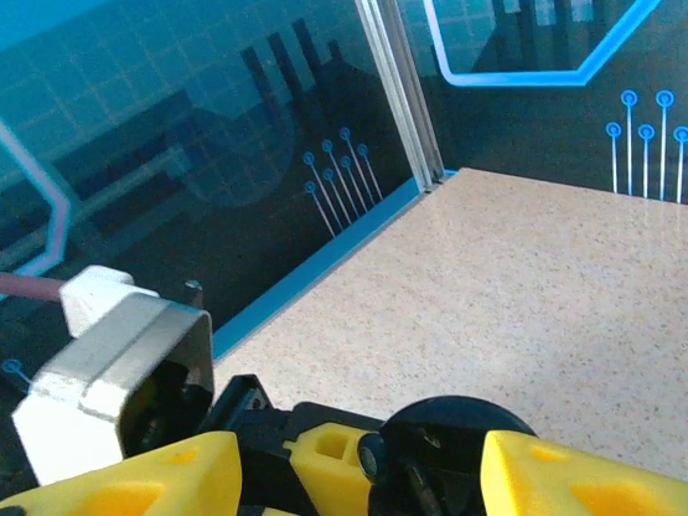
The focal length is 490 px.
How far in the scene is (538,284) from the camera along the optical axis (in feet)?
1.75

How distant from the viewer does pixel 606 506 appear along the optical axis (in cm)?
6.9

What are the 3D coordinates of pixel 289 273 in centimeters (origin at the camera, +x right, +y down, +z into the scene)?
(-8.6, 2.5, 76.9)

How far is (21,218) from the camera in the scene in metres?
0.54

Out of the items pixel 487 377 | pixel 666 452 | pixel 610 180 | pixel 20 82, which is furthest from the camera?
pixel 610 180

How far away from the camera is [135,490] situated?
0.230ft

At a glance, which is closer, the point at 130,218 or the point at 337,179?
the point at 130,218

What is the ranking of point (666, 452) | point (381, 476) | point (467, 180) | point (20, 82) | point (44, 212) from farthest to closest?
point (467, 180) > point (44, 212) > point (20, 82) > point (666, 452) > point (381, 476)

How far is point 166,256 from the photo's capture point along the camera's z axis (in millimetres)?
648

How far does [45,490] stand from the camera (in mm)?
67

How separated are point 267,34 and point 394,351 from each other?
446 millimetres

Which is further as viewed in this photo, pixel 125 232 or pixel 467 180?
pixel 467 180

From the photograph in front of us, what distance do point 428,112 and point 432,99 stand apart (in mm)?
24

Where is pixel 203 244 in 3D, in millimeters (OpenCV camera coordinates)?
(-193, -18, 674)

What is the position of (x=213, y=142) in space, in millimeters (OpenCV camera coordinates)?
(-171, -152, 647)

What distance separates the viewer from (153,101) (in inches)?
23.31

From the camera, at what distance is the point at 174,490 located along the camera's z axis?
0.07 m

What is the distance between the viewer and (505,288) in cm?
54.8

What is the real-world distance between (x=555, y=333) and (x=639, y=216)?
0.20 metres

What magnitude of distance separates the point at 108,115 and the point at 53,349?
0.29 meters

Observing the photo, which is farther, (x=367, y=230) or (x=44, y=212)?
(x=367, y=230)

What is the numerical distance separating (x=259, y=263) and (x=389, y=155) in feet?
0.94

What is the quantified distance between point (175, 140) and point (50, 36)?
163 millimetres
